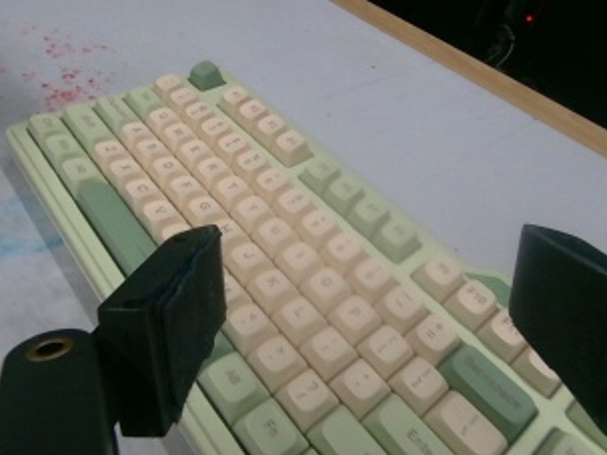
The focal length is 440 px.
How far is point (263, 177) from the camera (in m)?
0.231
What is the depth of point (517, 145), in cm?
36.0
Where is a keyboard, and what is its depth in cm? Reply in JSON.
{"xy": [377, 379], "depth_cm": 16.6}
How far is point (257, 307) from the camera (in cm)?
18.2
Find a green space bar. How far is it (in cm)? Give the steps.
Pixel: (129, 245)
Edges: (99, 233), (129, 211)
Apparent size = sqrt((129 - 99)^2 + (233 - 211)^2) = 37 px
Real size ≈ 1.7 cm
Distance from the camera = focal length * real size / apparent size = 440 * 1.7 / 37 = 20.2 cm
